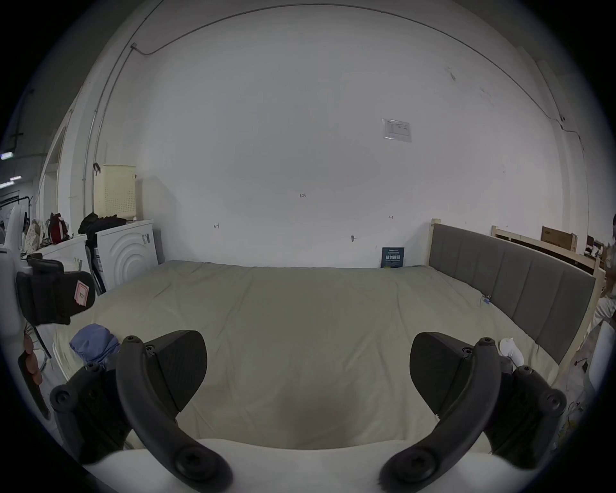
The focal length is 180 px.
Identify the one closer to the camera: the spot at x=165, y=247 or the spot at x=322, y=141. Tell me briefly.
Pretty sure it's the spot at x=322, y=141.
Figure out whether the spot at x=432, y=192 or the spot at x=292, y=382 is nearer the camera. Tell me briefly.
The spot at x=292, y=382 is nearer the lens.
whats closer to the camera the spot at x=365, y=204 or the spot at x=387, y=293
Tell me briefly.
It looks like the spot at x=387, y=293 is nearer.
